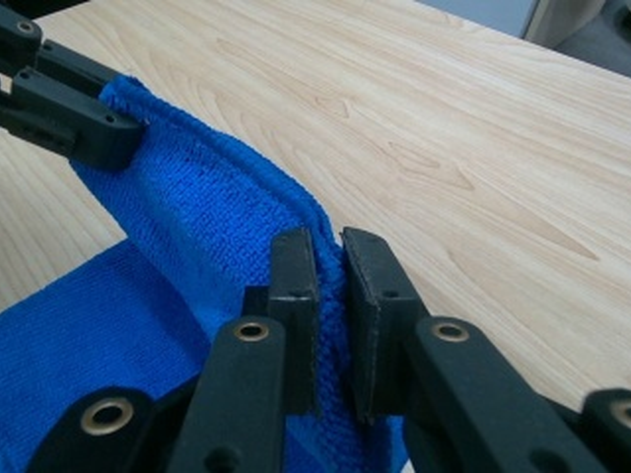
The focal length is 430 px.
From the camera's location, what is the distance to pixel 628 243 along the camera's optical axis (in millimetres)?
238

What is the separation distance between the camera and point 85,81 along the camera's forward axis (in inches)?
5.76

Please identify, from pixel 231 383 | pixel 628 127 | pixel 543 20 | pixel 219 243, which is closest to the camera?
pixel 231 383

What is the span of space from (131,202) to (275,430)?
0.391 ft

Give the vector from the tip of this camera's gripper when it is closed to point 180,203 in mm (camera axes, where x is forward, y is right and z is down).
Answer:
(4, -39, -15)

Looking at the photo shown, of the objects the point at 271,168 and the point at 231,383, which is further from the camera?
the point at 271,168

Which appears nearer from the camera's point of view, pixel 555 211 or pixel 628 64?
pixel 555 211

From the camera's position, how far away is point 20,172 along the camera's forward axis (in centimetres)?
26.0

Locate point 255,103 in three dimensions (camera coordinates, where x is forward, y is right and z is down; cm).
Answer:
(31.1, -4.5, -9.7)

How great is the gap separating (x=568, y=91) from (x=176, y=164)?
1.036 ft

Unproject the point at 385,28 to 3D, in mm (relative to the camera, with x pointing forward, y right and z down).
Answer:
(387, 62, -186)

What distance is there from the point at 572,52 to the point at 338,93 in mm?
1556

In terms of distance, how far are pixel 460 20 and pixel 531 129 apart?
160 millimetres

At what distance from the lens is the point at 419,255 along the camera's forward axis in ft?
0.75

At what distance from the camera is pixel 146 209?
14.3cm

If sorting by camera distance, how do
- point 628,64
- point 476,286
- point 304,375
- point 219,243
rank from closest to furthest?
point 304,375
point 219,243
point 476,286
point 628,64

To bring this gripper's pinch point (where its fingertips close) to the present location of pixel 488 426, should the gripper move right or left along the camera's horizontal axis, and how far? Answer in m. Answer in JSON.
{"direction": "right", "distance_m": 0.019}

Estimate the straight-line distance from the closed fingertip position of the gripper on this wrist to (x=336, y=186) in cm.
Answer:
15.1

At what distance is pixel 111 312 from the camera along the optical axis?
0.611 ft

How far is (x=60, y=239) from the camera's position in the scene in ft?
0.75

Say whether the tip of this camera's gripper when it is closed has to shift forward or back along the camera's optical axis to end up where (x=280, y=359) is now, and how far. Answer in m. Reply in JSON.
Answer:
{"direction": "back", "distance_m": 0.051}

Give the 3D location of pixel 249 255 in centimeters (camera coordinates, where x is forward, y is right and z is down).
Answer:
(10.2, -1.6, 0.4)

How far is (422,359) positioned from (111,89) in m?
0.13

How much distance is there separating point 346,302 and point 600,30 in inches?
77.49

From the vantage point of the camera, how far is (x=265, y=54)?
0.35 meters

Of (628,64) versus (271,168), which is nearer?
(271,168)

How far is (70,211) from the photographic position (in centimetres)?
24.1
